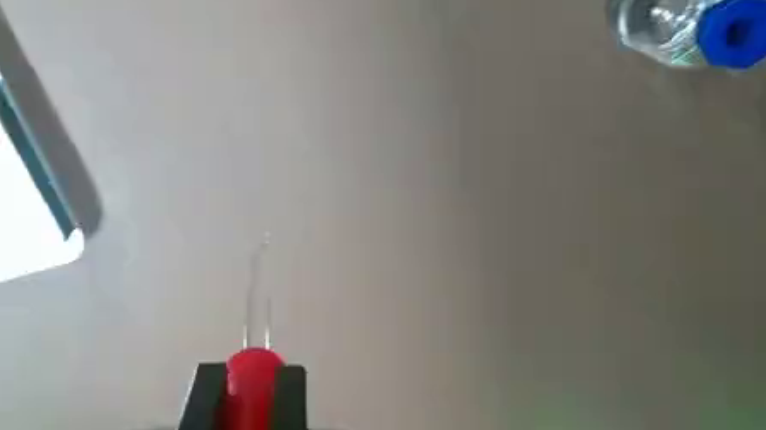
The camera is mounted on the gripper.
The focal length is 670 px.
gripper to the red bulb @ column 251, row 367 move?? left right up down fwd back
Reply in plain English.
For the jaws to reach the red bulb, they need to travel 0.0 cm left, 1.1 cm up and 0.8 cm back.
